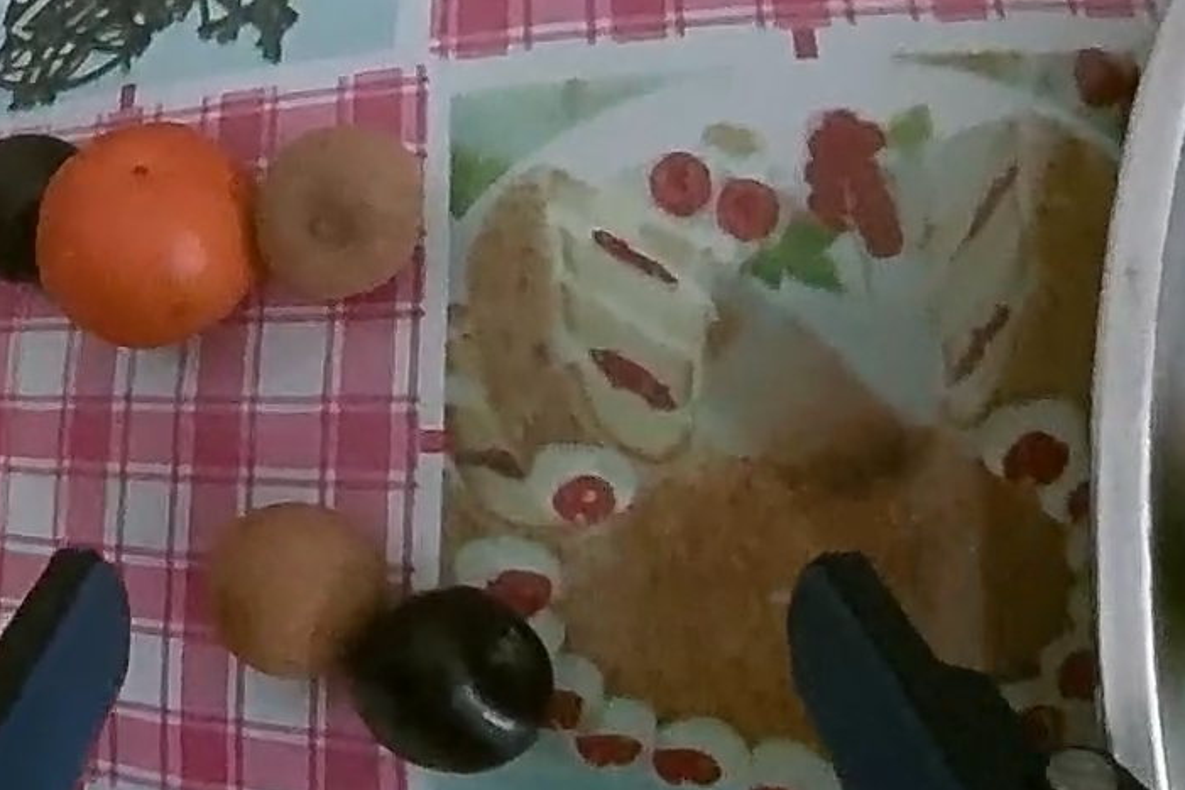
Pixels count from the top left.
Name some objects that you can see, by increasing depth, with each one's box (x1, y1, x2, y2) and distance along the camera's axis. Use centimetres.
- black round fruit: [341, 585, 554, 773], 12.1 cm
- brown round fruit: [206, 502, 387, 678], 13.0 cm
- brown round fruit: [255, 125, 424, 301], 14.2 cm

